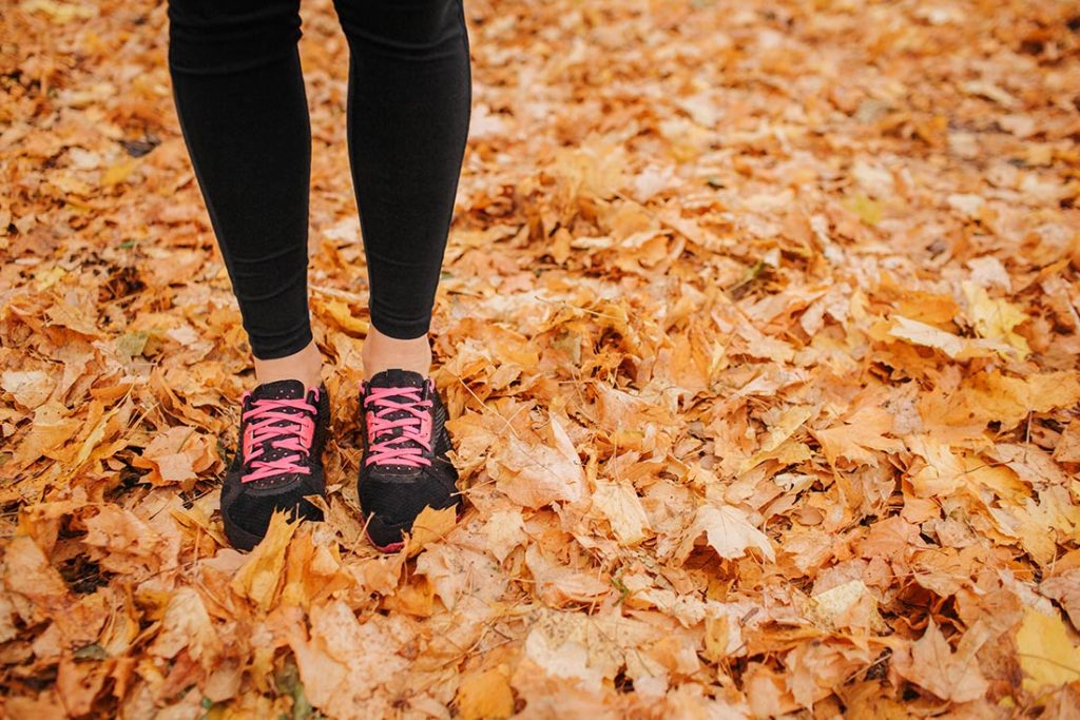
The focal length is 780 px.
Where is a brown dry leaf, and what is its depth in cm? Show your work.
Position in the image: (725, 533)
Edges: (687, 530), (768, 539)
Apparent span = sqrt((768 - 687)**2 + (539 - 530)**2) = 81 px
Physical span ~ 7.3 cm
Depth = focal length * physical span / apparent span = 780 * 7.3 / 81 = 70.3 cm
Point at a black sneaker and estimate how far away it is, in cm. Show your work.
Position in the image: (402, 455)
Edges: (400, 548), (404, 371)
Apparent span = sqrt((404 - 400)**2 + (548 - 371)**2) = 177 px
Physical span ~ 16.5 cm
Depth = focal length * physical span / apparent span = 780 * 16.5 / 177 = 72.7 cm
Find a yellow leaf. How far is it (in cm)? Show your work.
Position in the image: (945, 341)
Edges: (892, 327), (1014, 353)
Apparent span = sqrt((1014 - 892)**2 + (353 - 327)**2) = 125 px
Physical span ~ 14.3 cm
Depth = focal length * physical span / apparent span = 780 * 14.3 / 125 = 89.2 cm
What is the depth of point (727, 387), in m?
0.883
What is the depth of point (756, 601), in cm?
66.9
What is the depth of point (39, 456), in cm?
74.4
